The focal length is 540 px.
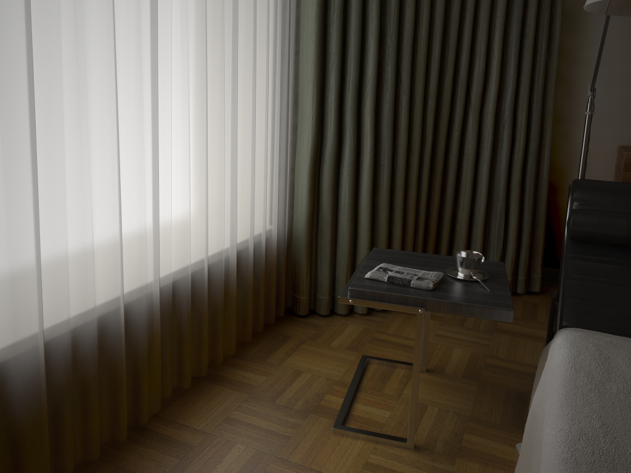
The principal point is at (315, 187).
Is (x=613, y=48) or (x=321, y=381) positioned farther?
(x=613, y=48)

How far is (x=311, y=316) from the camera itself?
2.81 meters

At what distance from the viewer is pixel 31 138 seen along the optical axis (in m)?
1.31

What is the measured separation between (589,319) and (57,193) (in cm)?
184

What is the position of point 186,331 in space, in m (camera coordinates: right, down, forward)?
(-0.47, 0.52, 1.99)

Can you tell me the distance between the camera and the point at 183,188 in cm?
189

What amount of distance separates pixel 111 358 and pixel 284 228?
3.65 feet

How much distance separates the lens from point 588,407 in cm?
126

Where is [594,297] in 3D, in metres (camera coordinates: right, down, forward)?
(1.07, 0.42, 2.07)

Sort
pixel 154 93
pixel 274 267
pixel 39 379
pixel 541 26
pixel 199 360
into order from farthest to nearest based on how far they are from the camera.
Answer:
pixel 541 26 > pixel 274 267 > pixel 199 360 > pixel 154 93 > pixel 39 379

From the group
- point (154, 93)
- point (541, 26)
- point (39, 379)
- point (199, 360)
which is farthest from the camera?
point (541, 26)

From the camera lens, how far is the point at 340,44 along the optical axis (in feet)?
8.37

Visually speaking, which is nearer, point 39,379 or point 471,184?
point 39,379

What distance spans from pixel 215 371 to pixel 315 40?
1.51 meters

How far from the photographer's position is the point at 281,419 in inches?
76.0

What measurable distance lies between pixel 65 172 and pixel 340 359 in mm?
1447

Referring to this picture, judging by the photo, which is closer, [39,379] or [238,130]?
[39,379]

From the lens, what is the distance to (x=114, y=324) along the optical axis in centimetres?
165

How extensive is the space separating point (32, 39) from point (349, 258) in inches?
71.3

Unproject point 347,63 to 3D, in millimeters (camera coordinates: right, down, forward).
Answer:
(155, -595, 2600)

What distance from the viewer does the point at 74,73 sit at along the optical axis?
143 cm

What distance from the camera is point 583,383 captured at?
1.32m

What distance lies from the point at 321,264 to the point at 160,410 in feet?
3.55
